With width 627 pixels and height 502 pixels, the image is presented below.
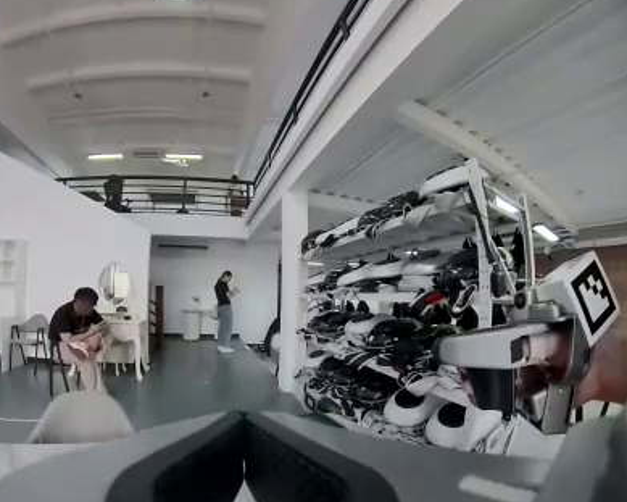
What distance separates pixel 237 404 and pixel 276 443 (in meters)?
2.795

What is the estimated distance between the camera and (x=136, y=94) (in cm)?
479.0

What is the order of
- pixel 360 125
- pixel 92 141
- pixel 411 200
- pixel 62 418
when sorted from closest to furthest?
pixel 62 418 < pixel 411 200 < pixel 360 125 < pixel 92 141

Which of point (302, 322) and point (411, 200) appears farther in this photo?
point (302, 322)

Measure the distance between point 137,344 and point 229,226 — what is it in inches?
130.56

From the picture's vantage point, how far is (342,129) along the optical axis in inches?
79.23

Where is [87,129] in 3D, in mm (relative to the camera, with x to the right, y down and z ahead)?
(-6381, -4090, 5099)

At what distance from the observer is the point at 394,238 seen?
191.8 cm

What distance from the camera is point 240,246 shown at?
571.0 centimetres

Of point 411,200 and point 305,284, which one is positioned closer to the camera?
point 411,200

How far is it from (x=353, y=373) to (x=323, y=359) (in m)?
0.557

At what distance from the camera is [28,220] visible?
2.147m

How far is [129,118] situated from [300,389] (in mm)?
7984

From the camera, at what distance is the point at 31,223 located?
7.125 feet

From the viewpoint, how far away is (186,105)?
5605 millimetres

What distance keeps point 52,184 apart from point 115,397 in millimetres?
3524

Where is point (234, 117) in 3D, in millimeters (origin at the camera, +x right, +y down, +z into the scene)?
(-2014, -3859, 6369)

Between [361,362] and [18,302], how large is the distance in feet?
14.872

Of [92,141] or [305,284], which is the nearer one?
[305,284]

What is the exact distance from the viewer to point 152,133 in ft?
20.300

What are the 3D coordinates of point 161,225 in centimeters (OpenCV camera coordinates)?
(-311.0, -64.5, 447.0)

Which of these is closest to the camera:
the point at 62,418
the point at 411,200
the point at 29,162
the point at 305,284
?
the point at 62,418

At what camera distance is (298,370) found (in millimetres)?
2706
